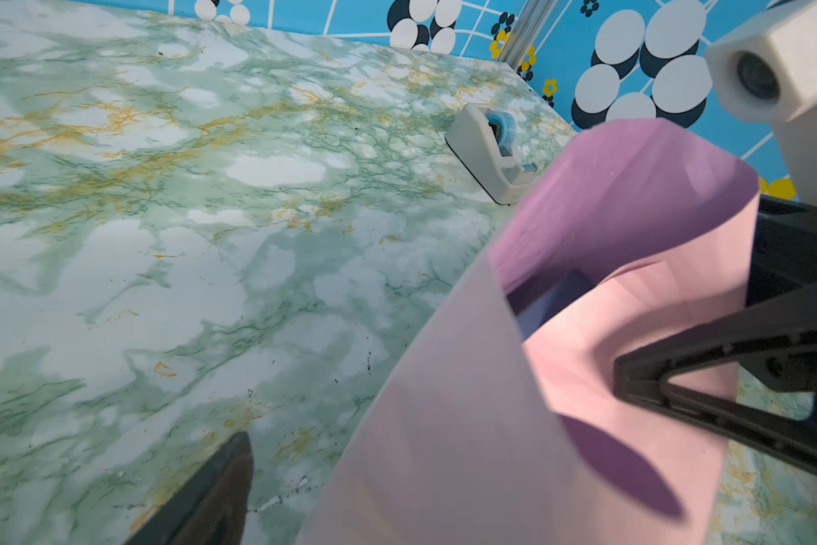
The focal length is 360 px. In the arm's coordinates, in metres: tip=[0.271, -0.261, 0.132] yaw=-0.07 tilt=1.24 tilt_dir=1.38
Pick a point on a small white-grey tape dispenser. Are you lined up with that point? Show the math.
Small white-grey tape dispenser: at (481, 134)
Where the gripper would land if lowered straight down: (304, 524)
Offset right in the picture ~ 0.137 m
Offset up in the picture ~ 0.334 m
Picture right, in the arm's axes = (cos(yaw), sin(yaw)) = (cos(-0.07), sin(-0.07)) = (0.998, -0.070)
Picture up, in the arm's axes = (-sin(yaw), cos(yaw)) = (0.070, 0.998)
Move = offset right * picture right + offset up * picture up = 0.137 * (0.998, -0.070) + 0.334 * (0.070, 0.998) = (0.160, 0.324) m
Goal = tip + move = (0.271, -0.261) + (0.160, 0.324) = (0.431, 0.063) m
Length of the move = sqrt(0.160**2 + 0.324**2) = 0.361 m
Lined up (within 0.02 m)? 0.361 >= 0.02, so no
